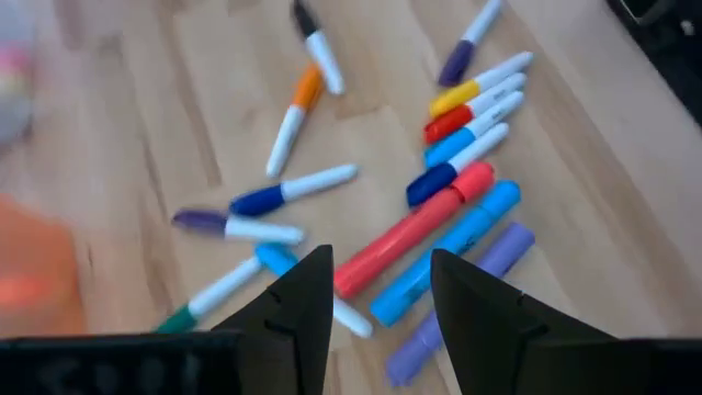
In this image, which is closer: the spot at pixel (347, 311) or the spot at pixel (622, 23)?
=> the spot at pixel (347, 311)
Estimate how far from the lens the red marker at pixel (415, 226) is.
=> approximately 22.1 cm
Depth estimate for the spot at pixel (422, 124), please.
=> approximately 25.4 cm
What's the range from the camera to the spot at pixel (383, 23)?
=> approximately 27.9 cm
